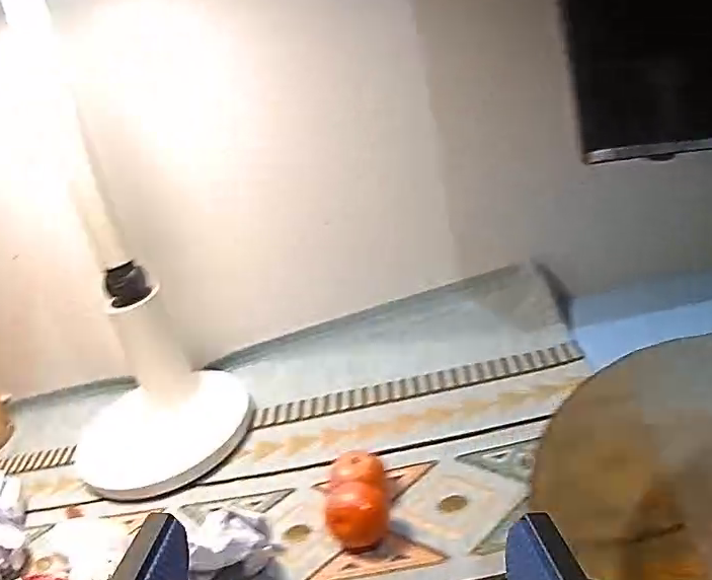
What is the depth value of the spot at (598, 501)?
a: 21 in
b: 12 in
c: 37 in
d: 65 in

b

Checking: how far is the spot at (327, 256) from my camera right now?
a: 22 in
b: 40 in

a

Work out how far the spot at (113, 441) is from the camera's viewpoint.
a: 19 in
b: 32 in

a

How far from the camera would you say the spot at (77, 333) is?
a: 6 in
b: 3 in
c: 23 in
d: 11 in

c

